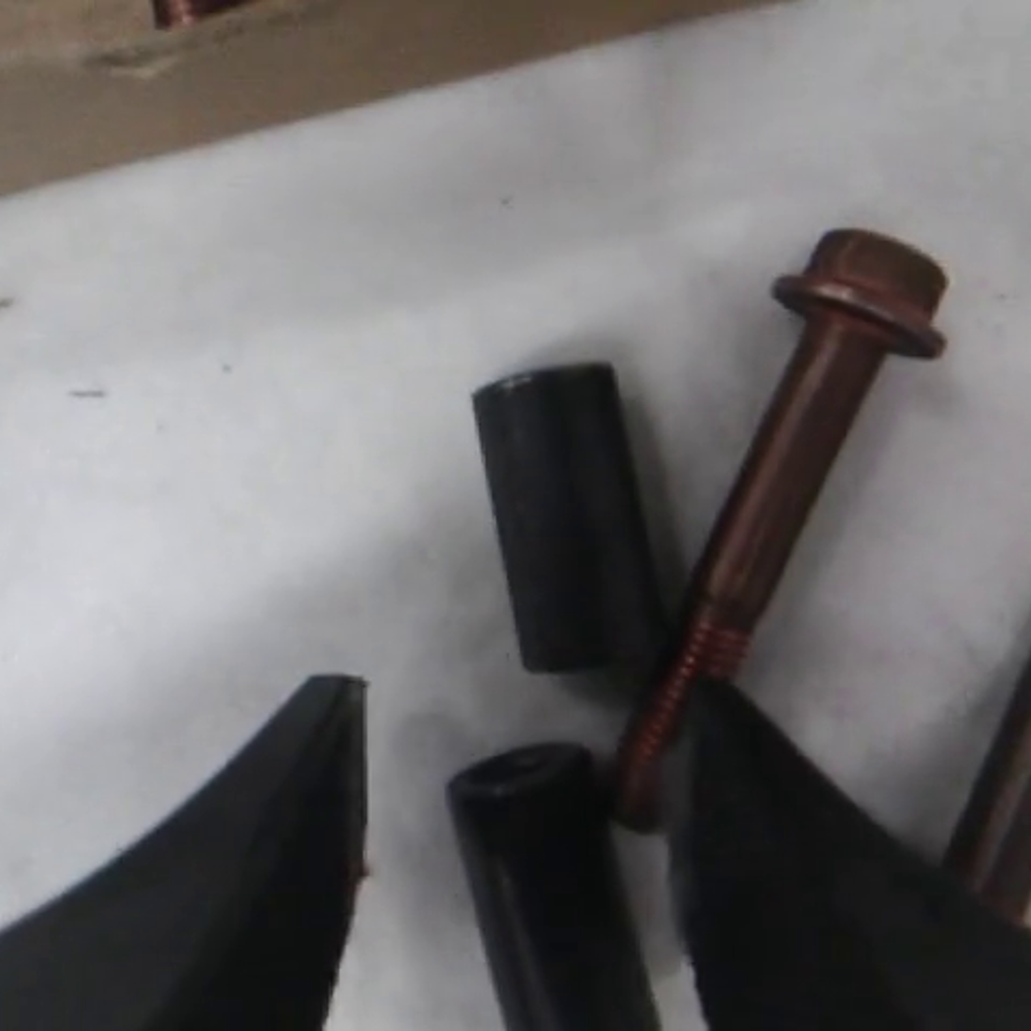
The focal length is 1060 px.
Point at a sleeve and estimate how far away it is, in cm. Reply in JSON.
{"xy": [544, 881], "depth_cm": 11.9}
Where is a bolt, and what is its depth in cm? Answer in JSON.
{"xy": [780, 492], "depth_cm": 12.4}
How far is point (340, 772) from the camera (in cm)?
10.1
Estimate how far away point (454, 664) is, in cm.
13.5
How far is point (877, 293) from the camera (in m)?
0.119
